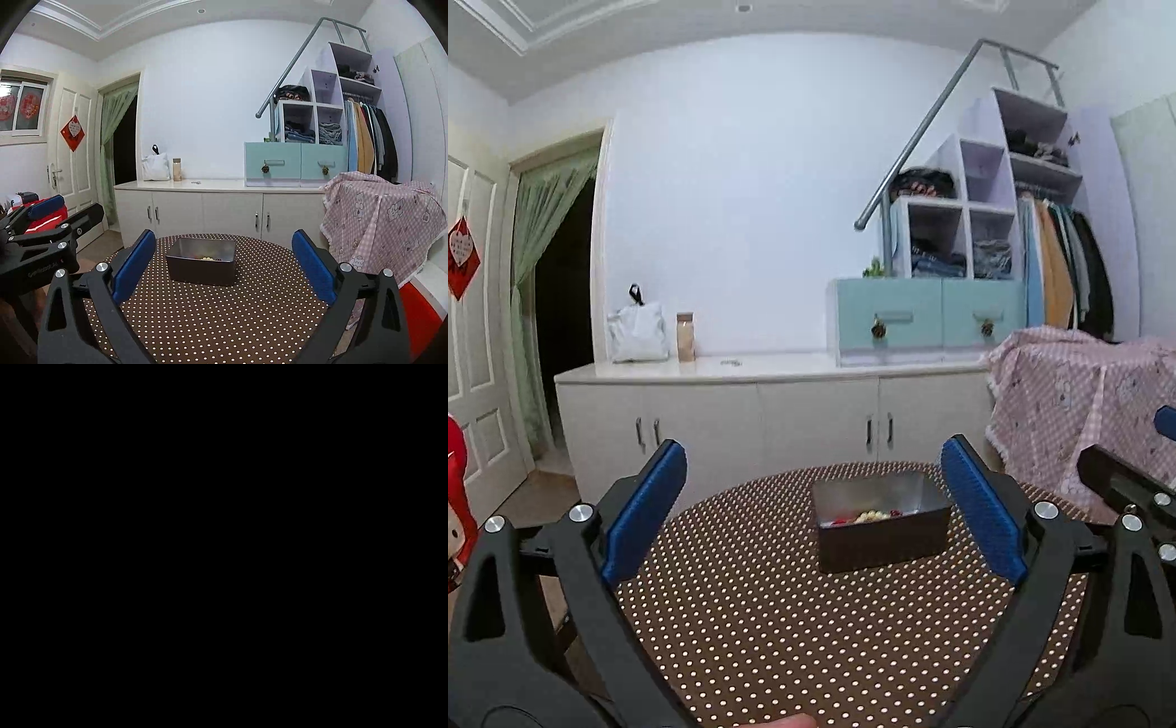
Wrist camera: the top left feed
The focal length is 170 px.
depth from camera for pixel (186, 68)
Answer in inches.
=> 55.4 in
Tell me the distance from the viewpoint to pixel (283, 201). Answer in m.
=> 0.994 m
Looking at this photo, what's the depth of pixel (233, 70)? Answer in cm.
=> 133.5 cm
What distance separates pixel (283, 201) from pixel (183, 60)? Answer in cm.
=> 159.7 cm
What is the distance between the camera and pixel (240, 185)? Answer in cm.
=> 117.0 cm
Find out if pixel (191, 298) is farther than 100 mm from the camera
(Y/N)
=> Y
